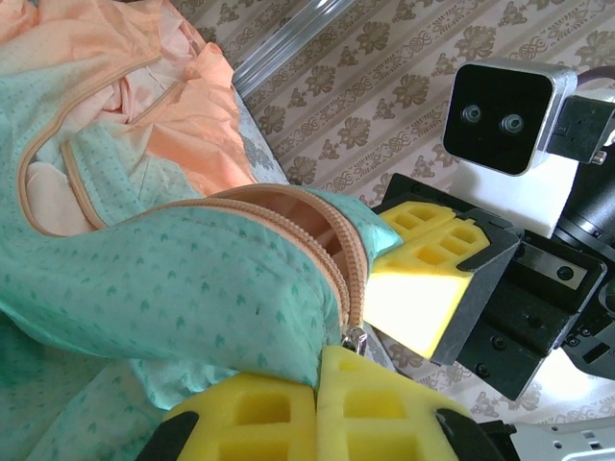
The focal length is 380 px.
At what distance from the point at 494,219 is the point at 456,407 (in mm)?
113

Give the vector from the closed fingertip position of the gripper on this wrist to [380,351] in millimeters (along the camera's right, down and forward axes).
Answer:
(118, 173, 552)

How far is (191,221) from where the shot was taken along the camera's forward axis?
0.097m

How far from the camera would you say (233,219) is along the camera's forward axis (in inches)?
3.71

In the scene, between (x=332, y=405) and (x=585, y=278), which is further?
(x=585, y=278)

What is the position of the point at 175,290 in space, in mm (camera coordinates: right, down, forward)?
(-31, 14, 87)

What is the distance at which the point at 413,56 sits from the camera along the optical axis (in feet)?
2.309

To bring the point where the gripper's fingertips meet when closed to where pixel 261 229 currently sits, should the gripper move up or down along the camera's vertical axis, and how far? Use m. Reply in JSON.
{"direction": "up", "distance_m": 0.035}

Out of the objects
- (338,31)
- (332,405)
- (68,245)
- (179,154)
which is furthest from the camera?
(338,31)

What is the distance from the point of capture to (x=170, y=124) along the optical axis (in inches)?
16.45

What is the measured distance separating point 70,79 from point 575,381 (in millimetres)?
809

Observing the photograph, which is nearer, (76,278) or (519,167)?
(76,278)

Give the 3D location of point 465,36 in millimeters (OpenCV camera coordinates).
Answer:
(278, -351, 666)

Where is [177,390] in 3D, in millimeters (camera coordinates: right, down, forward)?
(-33, 40, 93)

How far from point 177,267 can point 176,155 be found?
30.8cm

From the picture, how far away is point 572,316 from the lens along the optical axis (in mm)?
147

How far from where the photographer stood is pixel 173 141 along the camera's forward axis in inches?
14.24

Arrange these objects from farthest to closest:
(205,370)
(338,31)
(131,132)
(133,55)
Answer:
1. (338,31)
2. (133,55)
3. (131,132)
4. (205,370)

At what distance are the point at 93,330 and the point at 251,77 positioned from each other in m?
0.829

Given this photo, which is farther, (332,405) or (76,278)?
(76,278)

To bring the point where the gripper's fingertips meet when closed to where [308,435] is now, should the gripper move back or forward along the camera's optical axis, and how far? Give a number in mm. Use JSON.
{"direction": "back", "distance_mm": 36}

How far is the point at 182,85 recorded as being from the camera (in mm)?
520

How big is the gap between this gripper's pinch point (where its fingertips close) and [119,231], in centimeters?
6.6

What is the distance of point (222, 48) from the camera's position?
75.5cm

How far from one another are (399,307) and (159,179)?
248 mm

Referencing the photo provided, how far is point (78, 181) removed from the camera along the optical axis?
10.16 inches

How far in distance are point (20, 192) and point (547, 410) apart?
0.786 metres
